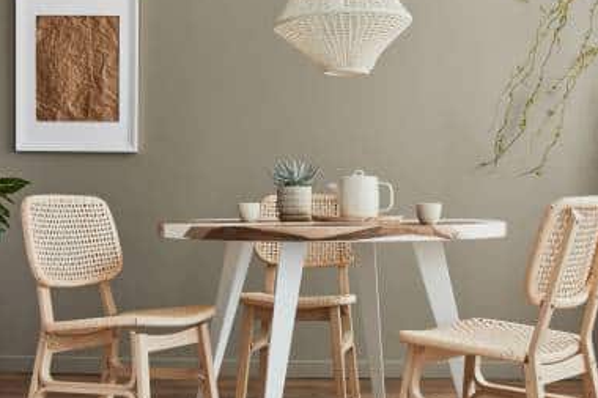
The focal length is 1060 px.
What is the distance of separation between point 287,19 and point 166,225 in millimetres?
736

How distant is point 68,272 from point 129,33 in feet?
5.57

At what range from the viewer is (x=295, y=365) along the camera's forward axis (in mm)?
4614

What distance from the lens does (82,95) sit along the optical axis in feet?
15.3

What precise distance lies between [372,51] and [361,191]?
45 cm

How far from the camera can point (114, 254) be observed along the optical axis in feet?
11.2

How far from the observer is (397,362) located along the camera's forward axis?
461 cm

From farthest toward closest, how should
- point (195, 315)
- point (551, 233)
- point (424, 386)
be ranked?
point (424, 386) → point (195, 315) → point (551, 233)

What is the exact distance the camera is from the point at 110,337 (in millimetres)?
3160

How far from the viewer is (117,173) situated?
185 inches

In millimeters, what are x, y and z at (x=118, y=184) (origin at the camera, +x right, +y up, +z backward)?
(-796, 62, -4693)

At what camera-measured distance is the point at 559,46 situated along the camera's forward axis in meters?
4.61

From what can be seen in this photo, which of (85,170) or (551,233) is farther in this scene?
(85,170)

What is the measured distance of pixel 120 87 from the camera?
4.67m

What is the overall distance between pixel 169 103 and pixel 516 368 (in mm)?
1934

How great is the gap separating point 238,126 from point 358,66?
4.88ft

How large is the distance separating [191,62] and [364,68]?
1.57 meters

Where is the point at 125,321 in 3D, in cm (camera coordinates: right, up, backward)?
(-48, -34, -294)

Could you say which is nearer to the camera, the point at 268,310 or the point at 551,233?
the point at 551,233

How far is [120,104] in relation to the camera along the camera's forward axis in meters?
4.67

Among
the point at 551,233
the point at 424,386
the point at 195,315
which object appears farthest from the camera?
the point at 424,386

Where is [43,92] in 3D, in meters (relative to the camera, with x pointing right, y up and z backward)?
(-1.12, 0.47, -4.68)

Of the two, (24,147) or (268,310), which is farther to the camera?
(24,147)
